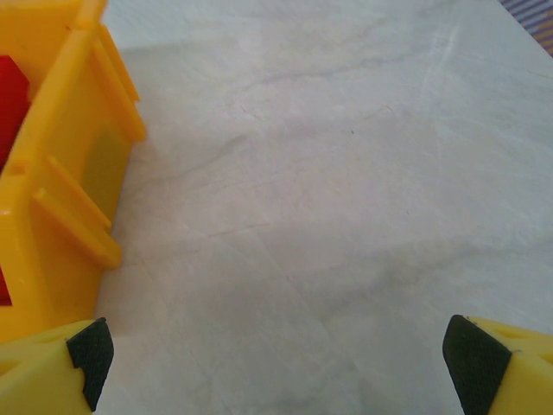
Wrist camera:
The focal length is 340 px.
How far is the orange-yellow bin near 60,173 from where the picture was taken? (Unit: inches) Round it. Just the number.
5
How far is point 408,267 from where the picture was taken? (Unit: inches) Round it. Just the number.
7
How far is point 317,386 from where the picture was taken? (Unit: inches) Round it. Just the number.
6
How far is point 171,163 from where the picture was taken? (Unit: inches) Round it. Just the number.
8
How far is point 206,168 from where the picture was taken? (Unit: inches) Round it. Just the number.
8
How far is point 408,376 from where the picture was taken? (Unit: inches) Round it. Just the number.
6
